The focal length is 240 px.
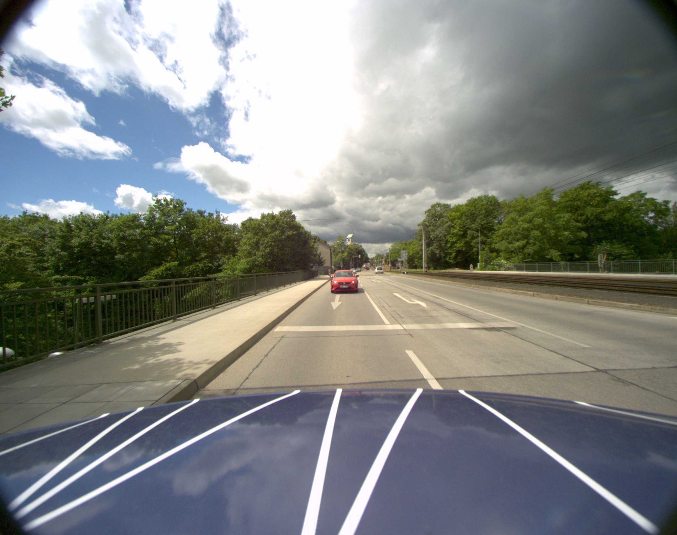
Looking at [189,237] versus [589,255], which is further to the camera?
[589,255]

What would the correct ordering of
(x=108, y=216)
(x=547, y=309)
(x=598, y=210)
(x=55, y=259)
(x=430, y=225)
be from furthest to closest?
(x=430, y=225)
(x=598, y=210)
(x=108, y=216)
(x=55, y=259)
(x=547, y=309)

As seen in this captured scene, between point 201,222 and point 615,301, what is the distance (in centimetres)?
4026

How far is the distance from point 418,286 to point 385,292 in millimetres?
4545

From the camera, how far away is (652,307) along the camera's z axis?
24.4ft

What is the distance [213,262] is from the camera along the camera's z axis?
34270 mm

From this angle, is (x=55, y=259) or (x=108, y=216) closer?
(x=55, y=259)

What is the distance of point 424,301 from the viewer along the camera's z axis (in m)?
11.5

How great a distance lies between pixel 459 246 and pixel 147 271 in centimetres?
5593

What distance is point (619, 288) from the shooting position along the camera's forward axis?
457 inches

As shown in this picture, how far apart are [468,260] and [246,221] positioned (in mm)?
49315

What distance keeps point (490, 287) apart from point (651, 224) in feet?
155

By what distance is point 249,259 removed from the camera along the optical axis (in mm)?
26551

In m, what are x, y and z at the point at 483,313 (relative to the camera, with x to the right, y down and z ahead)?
(5.08, 1.52, 8.42)

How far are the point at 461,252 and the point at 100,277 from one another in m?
67.3

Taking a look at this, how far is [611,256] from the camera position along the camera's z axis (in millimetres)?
34429

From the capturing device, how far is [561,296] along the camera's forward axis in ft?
33.6

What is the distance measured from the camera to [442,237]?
57.0 meters

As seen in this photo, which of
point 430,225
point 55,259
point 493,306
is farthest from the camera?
point 430,225

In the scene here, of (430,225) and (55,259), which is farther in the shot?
(430,225)

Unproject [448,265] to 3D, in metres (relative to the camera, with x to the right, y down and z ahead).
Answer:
(27.56, -1.11, 60.13)

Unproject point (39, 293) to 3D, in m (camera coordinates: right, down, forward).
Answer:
(-15.44, 1.19, 12.22)

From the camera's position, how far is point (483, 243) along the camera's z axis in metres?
54.2
